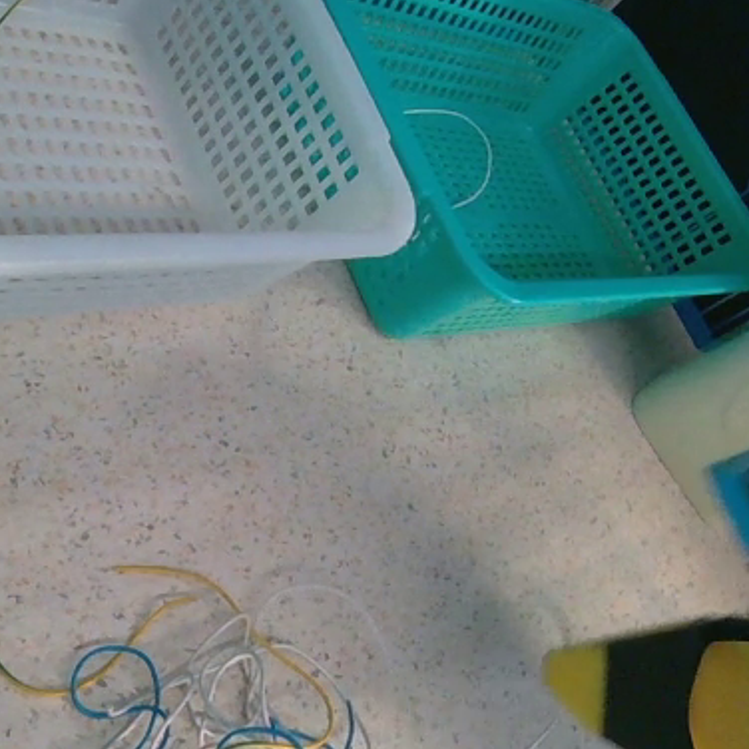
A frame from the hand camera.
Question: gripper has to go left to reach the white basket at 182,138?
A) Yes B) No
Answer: A) Yes

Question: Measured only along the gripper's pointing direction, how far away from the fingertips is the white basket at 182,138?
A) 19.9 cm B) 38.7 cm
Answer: B) 38.7 cm

